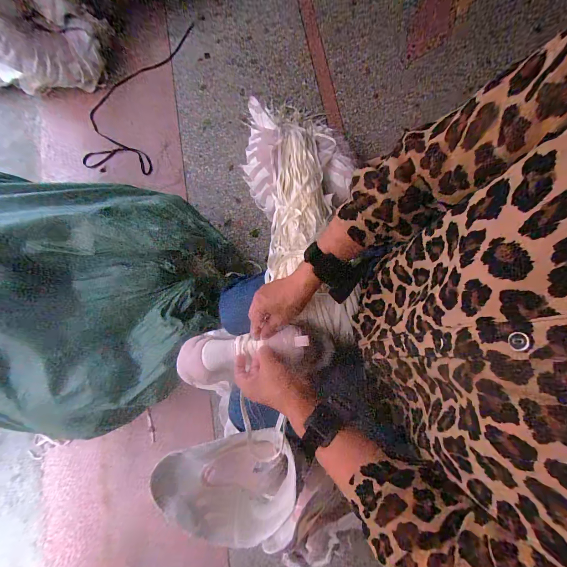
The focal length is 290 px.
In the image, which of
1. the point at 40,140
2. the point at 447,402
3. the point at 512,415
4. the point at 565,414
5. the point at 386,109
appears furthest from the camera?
the point at 40,140

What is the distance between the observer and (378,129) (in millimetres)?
1104

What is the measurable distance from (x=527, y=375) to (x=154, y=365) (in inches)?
27.53

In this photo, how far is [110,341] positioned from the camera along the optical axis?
710mm

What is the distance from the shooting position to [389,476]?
0.932ft

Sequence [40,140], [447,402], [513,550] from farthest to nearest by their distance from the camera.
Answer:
[40,140]
[447,402]
[513,550]

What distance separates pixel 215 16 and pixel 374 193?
148.1 cm

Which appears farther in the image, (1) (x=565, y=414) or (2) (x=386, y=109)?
(2) (x=386, y=109)

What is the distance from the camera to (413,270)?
32.4 centimetres

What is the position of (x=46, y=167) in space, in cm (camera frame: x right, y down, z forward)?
(-102.4, -50.0, 125.5)

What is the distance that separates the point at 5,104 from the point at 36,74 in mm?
304

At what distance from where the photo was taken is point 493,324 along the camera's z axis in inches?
7.77

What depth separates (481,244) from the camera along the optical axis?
0.207 m

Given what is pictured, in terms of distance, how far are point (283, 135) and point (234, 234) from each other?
34.6cm

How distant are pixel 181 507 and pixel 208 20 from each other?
1763 millimetres

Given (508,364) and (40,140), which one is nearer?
(508,364)

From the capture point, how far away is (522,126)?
204mm

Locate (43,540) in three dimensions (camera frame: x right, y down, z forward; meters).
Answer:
(-0.727, 0.778, 0.878)

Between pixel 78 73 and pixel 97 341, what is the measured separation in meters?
1.287

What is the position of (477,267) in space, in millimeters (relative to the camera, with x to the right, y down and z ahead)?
(138, -11, 206)

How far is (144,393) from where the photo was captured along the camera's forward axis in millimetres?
676

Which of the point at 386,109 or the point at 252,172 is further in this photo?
the point at 386,109

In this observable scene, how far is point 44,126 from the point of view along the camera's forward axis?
1292mm
